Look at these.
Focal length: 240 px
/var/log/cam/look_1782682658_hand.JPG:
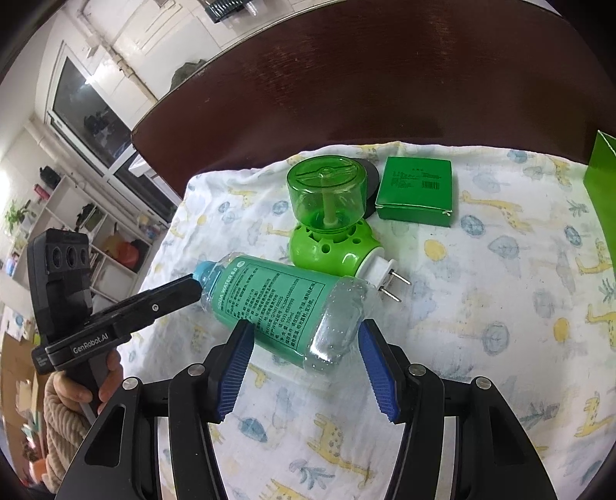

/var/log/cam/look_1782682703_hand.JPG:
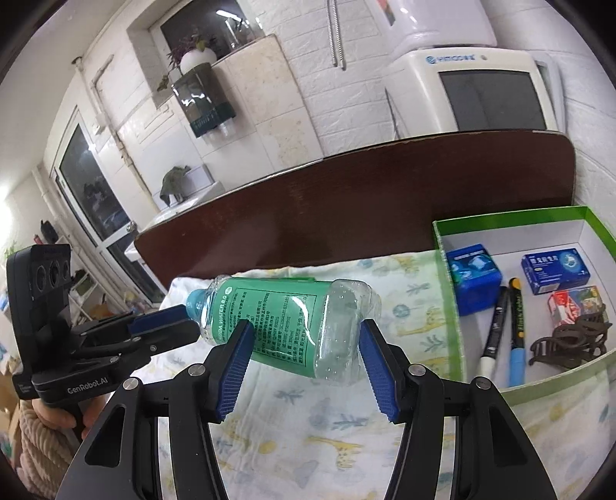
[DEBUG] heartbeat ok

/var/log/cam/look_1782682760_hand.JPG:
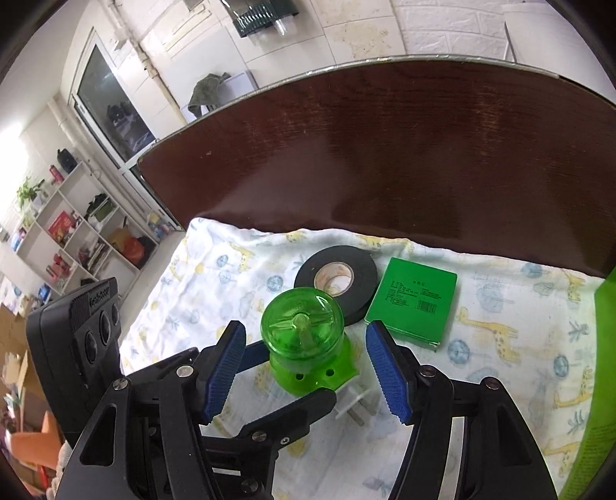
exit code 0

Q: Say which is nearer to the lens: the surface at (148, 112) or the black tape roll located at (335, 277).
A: The black tape roll located at (335, 277)
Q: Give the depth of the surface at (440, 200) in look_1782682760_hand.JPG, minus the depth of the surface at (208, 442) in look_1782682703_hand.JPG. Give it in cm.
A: 9.7 centimeters
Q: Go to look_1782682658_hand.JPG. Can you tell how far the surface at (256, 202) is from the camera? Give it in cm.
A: Approximately 27.2 centimeters
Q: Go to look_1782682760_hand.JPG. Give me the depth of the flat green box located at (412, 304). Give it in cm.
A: Approximately 15.9 centimeters
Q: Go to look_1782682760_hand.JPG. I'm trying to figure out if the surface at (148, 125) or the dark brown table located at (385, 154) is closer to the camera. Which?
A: The dark brown table located at (385, 154)
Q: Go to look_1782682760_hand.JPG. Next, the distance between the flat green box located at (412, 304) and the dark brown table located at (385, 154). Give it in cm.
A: Approximately 10.7 centimeters
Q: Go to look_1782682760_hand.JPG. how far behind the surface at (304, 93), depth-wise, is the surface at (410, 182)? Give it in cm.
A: Approximately 2.2 centimeters
